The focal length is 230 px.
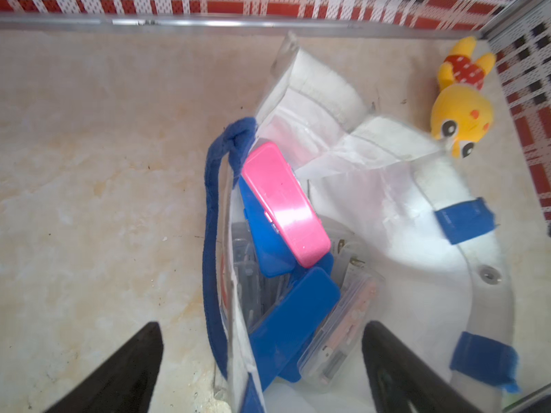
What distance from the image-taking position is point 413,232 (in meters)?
0.247

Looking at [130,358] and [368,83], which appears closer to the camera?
[130,358]

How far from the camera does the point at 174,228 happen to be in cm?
33.5

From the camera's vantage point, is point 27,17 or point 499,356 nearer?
point 499,356

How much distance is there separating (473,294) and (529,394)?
1.455 feet

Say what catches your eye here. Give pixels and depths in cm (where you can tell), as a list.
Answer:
- blue handle (212,250)
- clear case (343,328)
- blue case (292,314): 28.3 cm

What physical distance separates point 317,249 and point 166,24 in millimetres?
450

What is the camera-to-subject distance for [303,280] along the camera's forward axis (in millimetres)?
294

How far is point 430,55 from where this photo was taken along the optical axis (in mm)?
557

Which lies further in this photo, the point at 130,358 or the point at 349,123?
the point at 349,123

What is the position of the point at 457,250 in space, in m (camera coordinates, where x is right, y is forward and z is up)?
(0.173, 0.234, -0.039)

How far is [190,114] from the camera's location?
37.6cm

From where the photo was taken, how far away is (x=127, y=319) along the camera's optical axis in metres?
0.300

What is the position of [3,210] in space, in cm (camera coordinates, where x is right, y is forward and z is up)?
(-36.0, 28.1, -0.5)

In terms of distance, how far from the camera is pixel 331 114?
0.165 meters

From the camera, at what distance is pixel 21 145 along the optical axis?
29.8 cm

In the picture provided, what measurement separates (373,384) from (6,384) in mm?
420

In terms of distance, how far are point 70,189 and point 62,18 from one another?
0.904 ft
